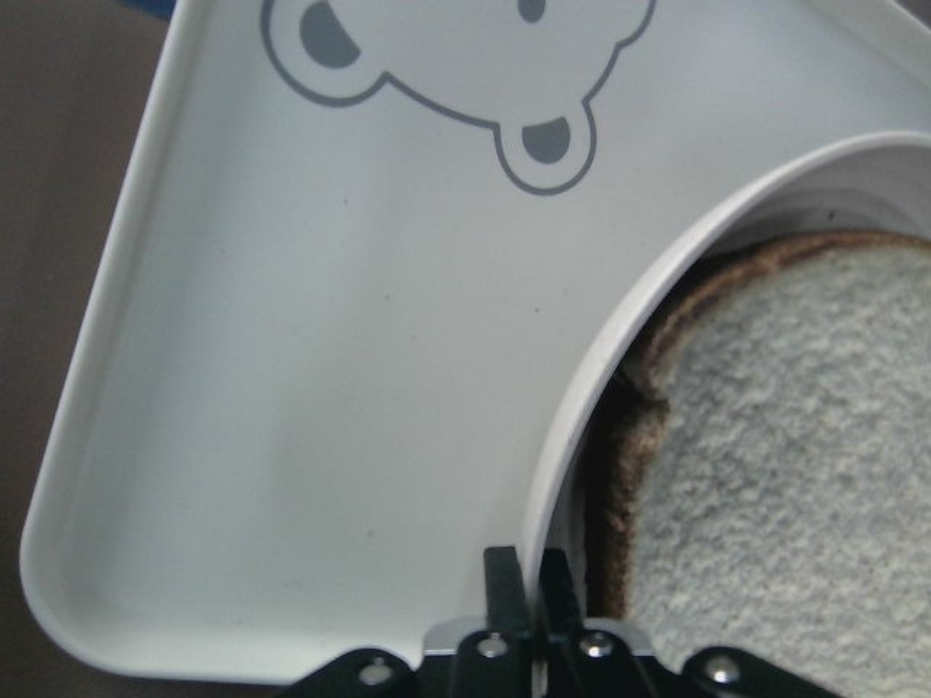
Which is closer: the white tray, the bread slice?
the bread slice
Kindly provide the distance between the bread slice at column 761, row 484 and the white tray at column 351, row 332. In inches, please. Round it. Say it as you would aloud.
five inches
